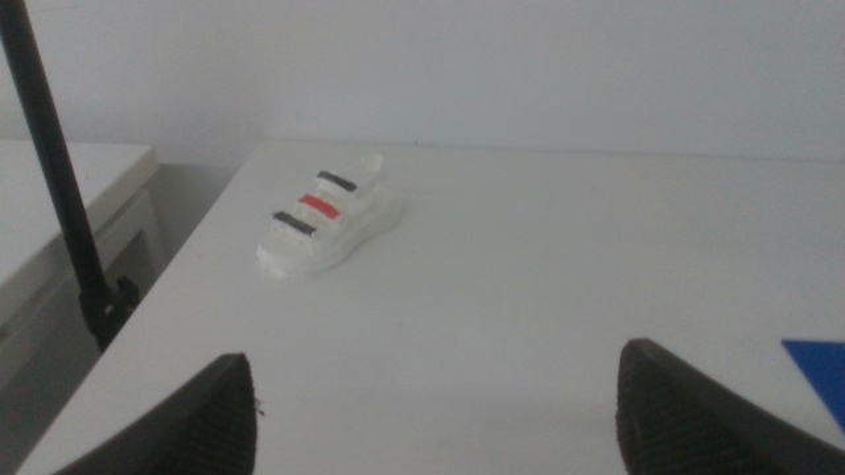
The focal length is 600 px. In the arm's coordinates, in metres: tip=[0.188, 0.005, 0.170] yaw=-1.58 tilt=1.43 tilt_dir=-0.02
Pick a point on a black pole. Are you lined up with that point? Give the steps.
Black pole: at (60, 198)
Where the gripper would land, going straight down: below the image
Gap right in the image ≈ -0.260 m
Gap up in the image ≈ 0.307 m
Image right, in the arm's axes = (cos(yaw), sin(yaw)) = (cos(-1.58), sin(-1.58)) = (-0.009, -1.000)
Image up, in the arm's axes = (-sin(yaw), cos(yaw)) = (1.000, -0.009)
Move = gap right × image right + gap up × image up = -0.260 × (-0.009, -1.000) + 0.307 × (1.000, -0.009) = (0.309, 0.257) m
New position = tip + move = (0.188, 0.005) + (0.309, 0.257) = (0.497, 0.262) m
Distance to move = √(0.309² + 0.257²) = 0.402 m
Lined up (within 0.02 m)? 0.402 ≥ 0.02, so no
